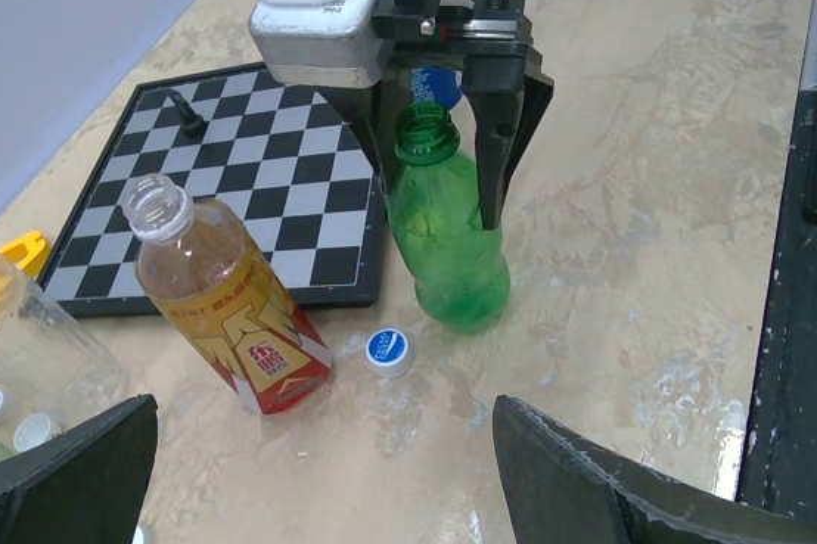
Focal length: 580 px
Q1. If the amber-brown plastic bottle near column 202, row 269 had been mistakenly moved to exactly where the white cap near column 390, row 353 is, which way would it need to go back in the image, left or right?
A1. left

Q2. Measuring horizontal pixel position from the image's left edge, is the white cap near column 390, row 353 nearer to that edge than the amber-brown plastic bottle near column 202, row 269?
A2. no

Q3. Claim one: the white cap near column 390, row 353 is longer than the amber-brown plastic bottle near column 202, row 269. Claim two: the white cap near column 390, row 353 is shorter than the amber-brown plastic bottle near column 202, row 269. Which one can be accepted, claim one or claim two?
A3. claim two

